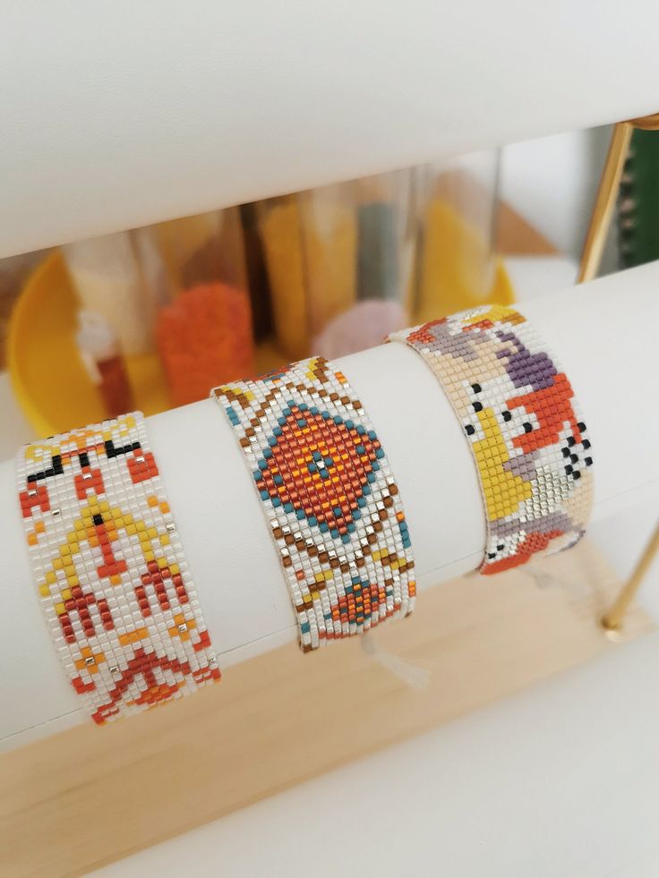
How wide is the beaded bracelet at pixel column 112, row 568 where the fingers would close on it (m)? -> About 0.030 meters
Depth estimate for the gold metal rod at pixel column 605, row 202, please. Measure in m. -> About 0.327 meters
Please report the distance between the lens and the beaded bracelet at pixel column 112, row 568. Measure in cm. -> About 23.4 centimeters
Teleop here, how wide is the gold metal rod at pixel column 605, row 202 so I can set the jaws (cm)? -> About 0.5 centimeters
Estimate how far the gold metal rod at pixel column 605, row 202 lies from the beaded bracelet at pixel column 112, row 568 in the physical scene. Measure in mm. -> About 178 millimeters
